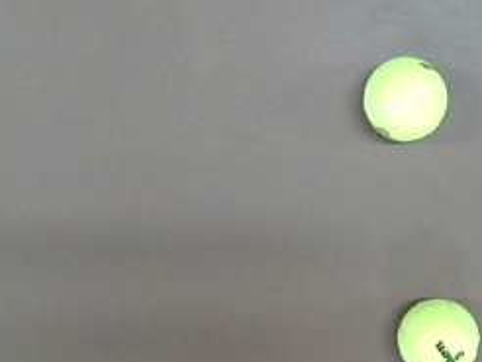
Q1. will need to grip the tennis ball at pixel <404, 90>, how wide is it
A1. Roughly 6.5 cm.

